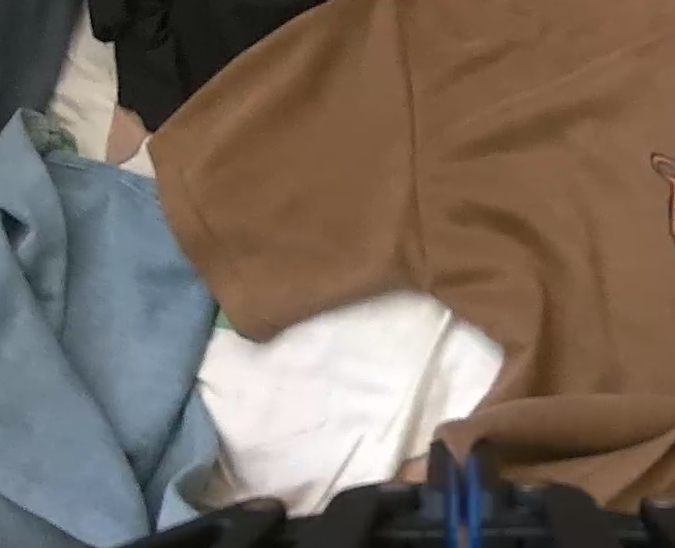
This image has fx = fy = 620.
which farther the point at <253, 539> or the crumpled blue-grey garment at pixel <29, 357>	crumpled blue-grey garment at pixel <29, 357>
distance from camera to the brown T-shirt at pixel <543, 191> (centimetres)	34
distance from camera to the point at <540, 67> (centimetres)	37
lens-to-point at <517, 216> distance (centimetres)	33
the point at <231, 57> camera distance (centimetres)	39
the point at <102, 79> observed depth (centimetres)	44
